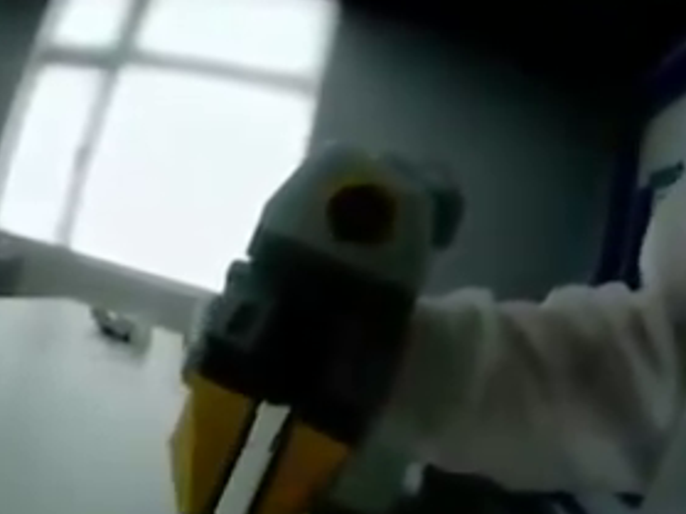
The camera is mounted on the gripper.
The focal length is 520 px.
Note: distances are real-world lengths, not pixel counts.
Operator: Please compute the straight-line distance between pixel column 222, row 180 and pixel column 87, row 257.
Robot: 0.80 m
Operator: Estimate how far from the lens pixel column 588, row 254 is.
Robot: 2.41 m
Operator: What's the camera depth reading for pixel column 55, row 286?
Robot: 2.39 m
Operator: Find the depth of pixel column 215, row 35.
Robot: 2.47 m
